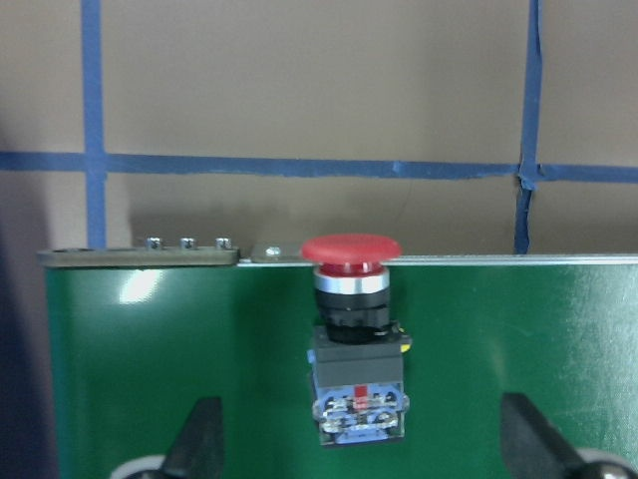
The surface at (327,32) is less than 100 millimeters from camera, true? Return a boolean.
False

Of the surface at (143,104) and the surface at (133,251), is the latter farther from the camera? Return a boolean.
False

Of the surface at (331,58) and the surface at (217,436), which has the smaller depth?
The surface at (217,436)

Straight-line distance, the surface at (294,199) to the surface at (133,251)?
About 96 millimeters

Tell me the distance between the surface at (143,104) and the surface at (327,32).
About 106 millimeters

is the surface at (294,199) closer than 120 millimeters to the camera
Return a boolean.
False

